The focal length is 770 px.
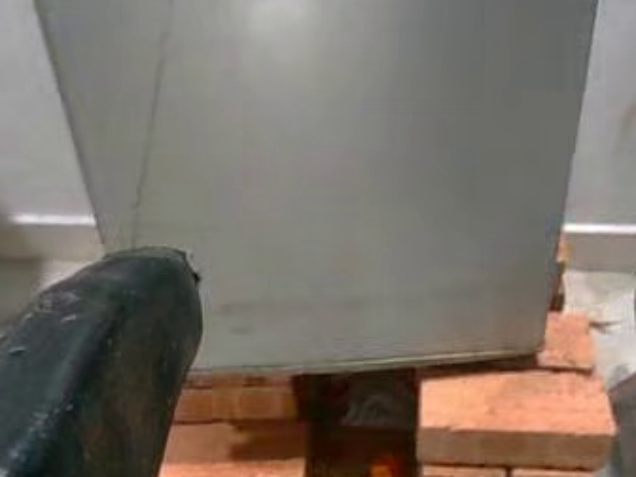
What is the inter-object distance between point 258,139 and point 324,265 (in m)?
0.159

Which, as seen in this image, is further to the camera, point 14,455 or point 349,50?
point 349,50

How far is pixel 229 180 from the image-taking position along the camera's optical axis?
71.3 centimetres

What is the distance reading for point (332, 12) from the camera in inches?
24.34

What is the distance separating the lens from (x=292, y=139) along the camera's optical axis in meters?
0.687

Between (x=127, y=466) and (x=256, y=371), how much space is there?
2.589 ft

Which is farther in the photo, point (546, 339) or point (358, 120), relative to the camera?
point (546, 339)

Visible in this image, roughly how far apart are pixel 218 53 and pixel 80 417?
1.970 ft

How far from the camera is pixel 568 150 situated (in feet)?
2.324

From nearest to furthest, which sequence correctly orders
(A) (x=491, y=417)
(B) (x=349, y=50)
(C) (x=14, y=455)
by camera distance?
(C) (x=14, y=455), (B) (x=349, y=50), (A) (x=491, y=417)

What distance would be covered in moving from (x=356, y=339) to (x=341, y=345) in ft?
0.058

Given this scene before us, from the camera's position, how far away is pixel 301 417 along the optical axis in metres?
0.994

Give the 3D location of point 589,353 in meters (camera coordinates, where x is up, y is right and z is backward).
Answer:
(-0.134, 0.318, -0.882)

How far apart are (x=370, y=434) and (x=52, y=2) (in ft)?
2.200

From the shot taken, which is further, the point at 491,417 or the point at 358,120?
the point at 491,417

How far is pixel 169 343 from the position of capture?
0.091m

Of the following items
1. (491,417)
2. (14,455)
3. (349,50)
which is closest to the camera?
(14,455)

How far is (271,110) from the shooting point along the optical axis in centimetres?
67.1

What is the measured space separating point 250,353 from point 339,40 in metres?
0.365

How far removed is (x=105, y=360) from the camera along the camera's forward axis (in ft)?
0.234

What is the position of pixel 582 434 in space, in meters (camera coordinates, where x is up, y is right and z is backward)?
(-0.208, 0.280, -0.799)

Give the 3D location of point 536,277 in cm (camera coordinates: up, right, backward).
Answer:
(-4.1, 23.0, -79.9)

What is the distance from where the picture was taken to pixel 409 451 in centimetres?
100.1
